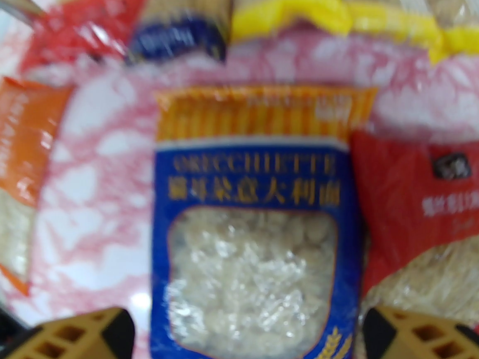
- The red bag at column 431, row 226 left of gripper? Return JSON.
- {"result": false}
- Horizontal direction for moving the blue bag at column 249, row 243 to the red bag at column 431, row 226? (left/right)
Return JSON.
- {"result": "right"}
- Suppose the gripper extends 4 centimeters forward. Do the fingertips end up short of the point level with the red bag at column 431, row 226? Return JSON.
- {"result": true}
